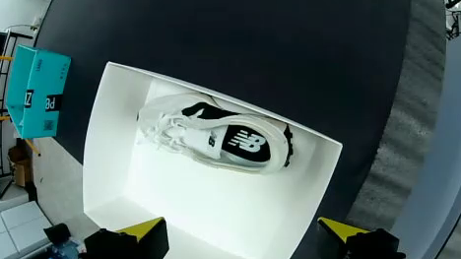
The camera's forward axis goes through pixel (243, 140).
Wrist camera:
Write the position of the shoe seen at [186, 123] relative to the camera as x, y, z, in meters, using the axes x right, y down, z forward.
(-0.087, -0.030, 0.316)
